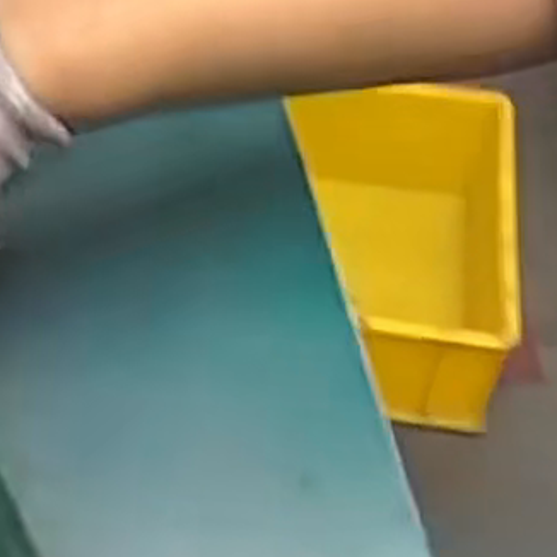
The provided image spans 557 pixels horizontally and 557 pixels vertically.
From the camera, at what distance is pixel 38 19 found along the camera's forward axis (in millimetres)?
376

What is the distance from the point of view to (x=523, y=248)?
128.3 centimetres

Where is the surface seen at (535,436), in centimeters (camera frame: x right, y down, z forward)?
(27.4, 16.6, 131.9)

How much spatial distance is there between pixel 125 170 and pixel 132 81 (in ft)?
0.408

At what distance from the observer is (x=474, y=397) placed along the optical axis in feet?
3.994

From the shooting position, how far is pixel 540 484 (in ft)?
4.327

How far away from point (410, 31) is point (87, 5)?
112mm

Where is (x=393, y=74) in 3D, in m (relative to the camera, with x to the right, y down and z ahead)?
(0.042, -0.075, 0.433)

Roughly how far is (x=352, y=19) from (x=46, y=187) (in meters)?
0.151

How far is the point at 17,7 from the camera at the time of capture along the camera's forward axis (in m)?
0.379

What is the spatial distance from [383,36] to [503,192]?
34.51 inches

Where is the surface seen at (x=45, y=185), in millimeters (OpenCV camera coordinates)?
(-94, -38, 477)

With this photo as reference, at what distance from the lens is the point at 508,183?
1.255m

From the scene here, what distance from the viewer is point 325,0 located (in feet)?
1.280

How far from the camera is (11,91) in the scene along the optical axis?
1.187ft

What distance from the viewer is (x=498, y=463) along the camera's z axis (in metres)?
1.321
